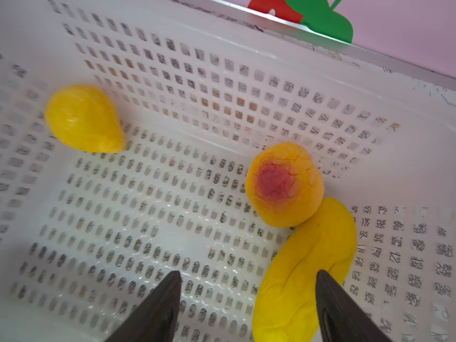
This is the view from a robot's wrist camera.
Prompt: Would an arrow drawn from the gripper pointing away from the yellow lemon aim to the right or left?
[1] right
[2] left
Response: [1]

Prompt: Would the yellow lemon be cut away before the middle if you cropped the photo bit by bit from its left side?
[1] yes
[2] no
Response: [1]

